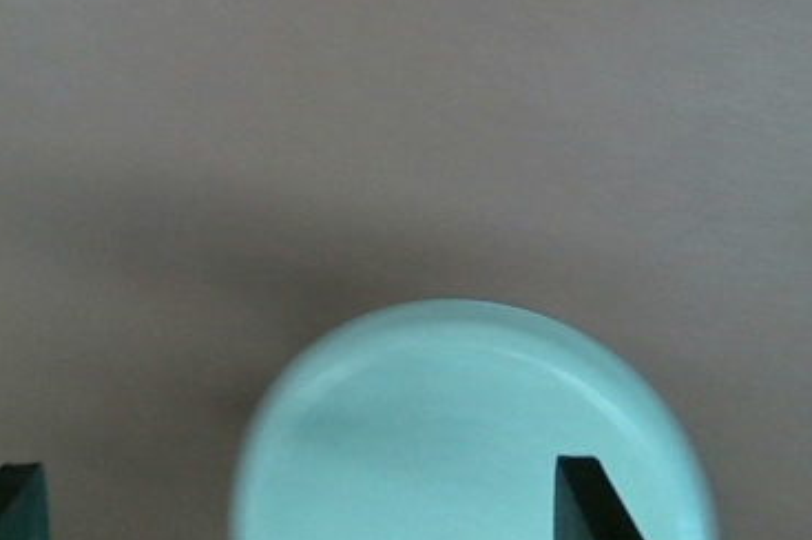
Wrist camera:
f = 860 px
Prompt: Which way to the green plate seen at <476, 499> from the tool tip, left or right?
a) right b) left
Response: a) right

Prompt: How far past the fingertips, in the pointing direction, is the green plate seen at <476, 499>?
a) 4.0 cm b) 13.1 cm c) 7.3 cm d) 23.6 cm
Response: b) 13.1 cm

